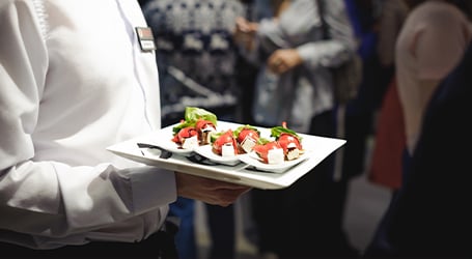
Can you estimate how long the white rectangular platter is?
Answer: 36.0 cm
